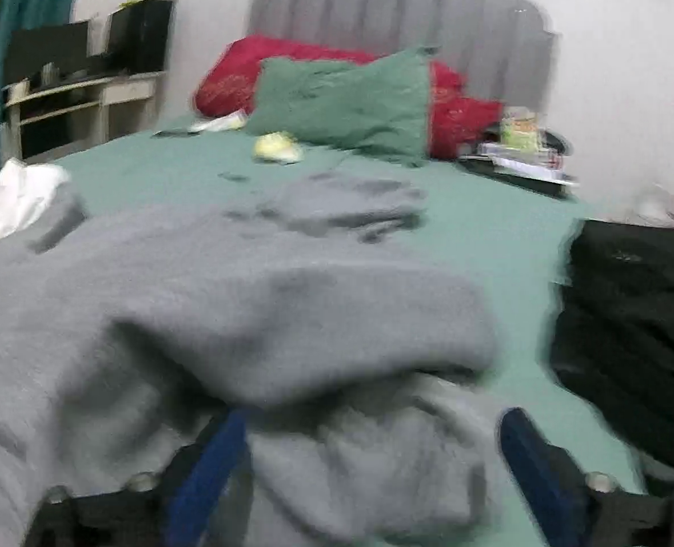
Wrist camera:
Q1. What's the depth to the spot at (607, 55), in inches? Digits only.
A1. 44.5

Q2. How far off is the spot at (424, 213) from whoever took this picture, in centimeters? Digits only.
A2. 54.7

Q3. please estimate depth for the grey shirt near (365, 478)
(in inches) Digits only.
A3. 5.1

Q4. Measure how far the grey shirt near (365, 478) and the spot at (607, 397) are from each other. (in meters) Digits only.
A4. 0.242

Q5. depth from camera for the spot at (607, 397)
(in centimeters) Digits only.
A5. 22.2

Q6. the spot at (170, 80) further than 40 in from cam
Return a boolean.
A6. True

